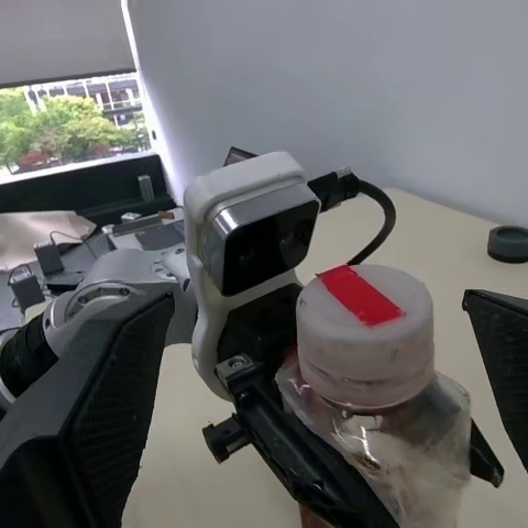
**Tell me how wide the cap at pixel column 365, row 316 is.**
~3.4 cm

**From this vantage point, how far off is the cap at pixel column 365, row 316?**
~10.7 cm

